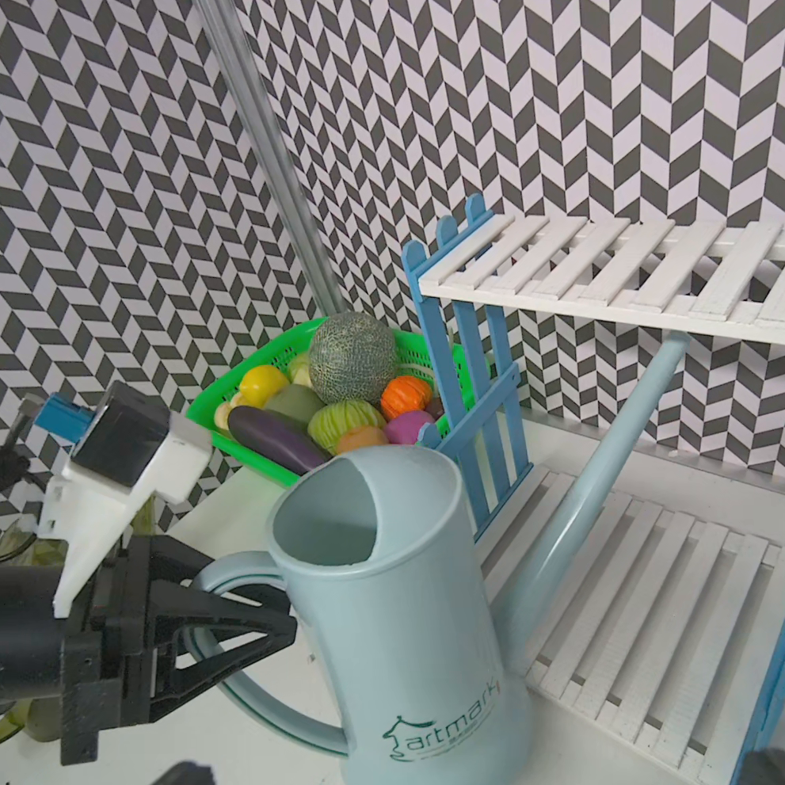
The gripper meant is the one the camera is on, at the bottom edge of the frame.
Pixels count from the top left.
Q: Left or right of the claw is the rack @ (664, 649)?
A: right
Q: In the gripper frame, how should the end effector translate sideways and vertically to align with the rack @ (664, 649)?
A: right: 193 millimetres, then down: 228 millimetres
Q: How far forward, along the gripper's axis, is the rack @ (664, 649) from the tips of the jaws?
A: 260 millimetres
